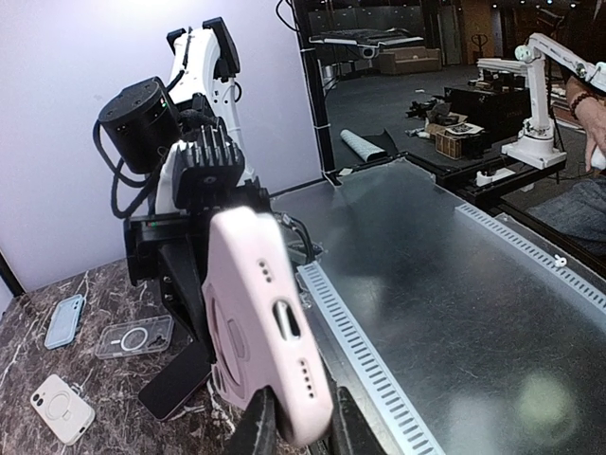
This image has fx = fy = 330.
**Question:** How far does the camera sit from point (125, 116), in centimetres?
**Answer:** around 21 cm

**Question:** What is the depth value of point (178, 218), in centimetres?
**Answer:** around 21 cm

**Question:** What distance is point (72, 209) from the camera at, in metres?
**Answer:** around 0.72 m

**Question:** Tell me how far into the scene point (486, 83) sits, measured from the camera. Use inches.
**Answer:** around 123 in

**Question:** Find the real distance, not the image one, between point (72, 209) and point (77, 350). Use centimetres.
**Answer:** around 41 cm

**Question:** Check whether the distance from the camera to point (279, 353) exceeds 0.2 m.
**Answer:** nope

